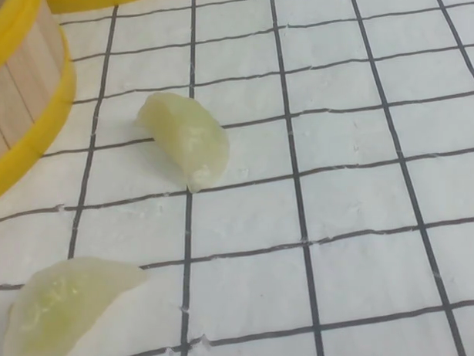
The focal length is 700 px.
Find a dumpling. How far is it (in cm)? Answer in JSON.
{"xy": [69, 290], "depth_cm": 25.5}
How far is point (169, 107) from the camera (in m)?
0.316
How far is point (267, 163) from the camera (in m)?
0.319
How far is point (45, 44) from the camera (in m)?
0.342
